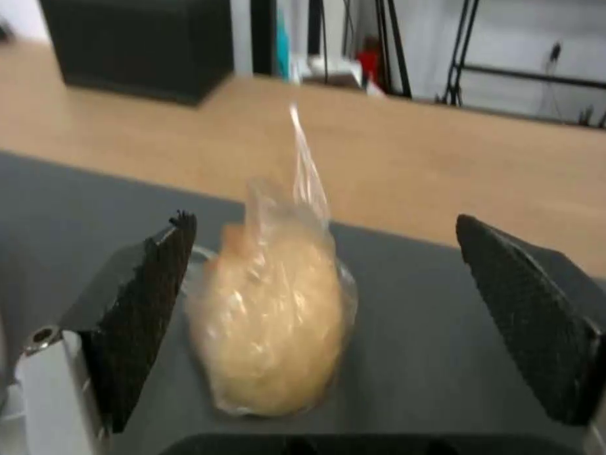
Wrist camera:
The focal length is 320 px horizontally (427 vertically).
[INFO] the point at (419, 89) observed depth (mm): 2611
[INFO] depth order the point at (547, 345) vs the point at (334, 163) - farther: point at (334, 163)
[INFO] the point at (578, 152) range from camera (mm): 377
[INFO] camera proximity the point at (309, 124) vs the point at (231, 176): point at (231, 176)
[INFO] the point at (171, 144) distance from lens (mm): 342
[INFO] direct distance the point at (309, 124)–the point at (334, 163) (mm): 78
